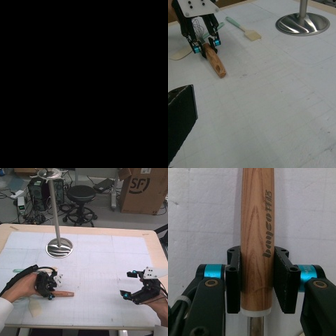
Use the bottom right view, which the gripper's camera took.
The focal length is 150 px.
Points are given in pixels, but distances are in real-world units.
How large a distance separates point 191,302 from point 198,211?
6.4 centimetres

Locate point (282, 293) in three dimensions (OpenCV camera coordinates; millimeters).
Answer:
(15, 21, 76)

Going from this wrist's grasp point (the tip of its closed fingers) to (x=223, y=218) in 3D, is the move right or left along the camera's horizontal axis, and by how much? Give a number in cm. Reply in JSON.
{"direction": "left", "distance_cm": 2.2}

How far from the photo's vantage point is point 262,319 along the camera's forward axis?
8.5cm

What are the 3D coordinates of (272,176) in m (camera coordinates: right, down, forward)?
(0.011, -0.042, 0.084)

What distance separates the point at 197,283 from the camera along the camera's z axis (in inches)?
2.79

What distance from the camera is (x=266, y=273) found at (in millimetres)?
84

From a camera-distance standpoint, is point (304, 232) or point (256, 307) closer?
point (256, 307)

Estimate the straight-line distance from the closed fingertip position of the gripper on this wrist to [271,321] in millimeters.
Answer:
48

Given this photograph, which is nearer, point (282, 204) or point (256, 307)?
point (256, 307)

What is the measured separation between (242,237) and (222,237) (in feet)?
0.09

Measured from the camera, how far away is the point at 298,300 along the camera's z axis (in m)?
0.10

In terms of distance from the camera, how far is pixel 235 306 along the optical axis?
7.4cm

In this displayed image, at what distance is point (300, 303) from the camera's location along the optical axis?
0.11m

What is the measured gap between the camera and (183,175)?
0.10 meters

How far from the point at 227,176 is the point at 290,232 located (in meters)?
0.06

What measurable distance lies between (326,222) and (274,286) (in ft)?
0.21

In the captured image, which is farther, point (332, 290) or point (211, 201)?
point (211, 201)

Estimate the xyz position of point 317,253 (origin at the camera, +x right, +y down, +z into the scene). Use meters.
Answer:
(0.048, 0.001, 0.115)

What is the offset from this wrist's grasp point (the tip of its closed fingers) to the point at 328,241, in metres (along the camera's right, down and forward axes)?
(0.054, -0.015, 0.001)

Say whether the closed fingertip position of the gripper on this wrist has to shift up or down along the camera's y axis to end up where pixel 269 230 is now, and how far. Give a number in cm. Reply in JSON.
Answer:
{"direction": "up", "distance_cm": 1.9}

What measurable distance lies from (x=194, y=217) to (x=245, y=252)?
0.05m

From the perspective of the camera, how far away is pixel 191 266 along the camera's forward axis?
4.23 inches

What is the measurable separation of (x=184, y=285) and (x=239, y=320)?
0.05m

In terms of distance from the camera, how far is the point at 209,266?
0.251 ft
